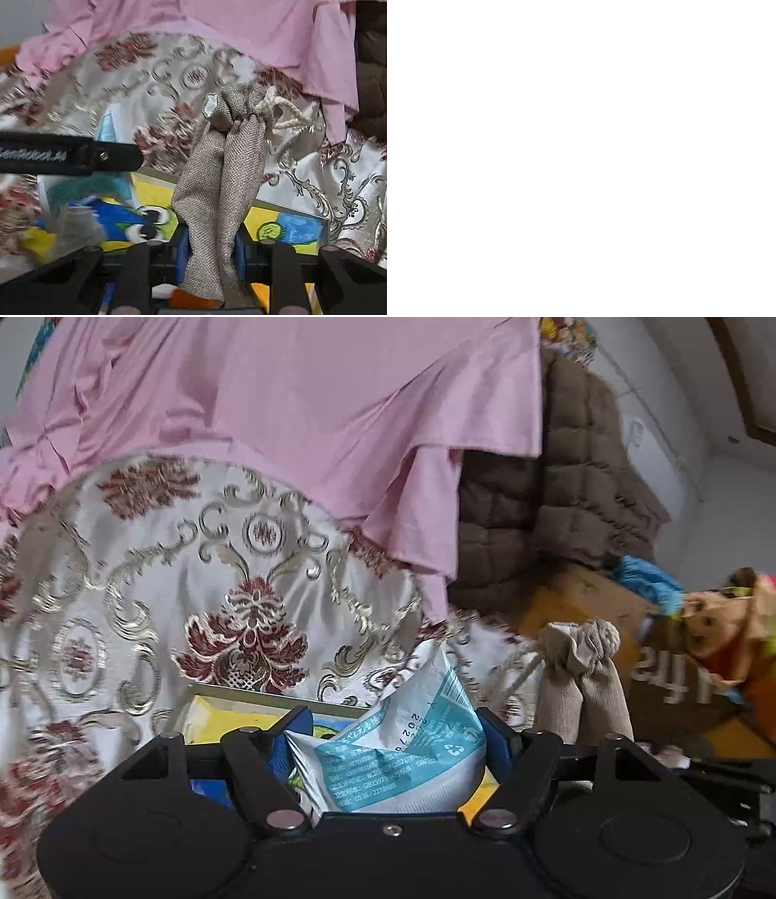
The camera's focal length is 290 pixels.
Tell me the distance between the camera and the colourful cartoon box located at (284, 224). 40.1 centimetres
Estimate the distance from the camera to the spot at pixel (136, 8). 92.2 centimetres
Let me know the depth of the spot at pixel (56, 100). 57.0 centimetres
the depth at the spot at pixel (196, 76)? 59.1 centimetres
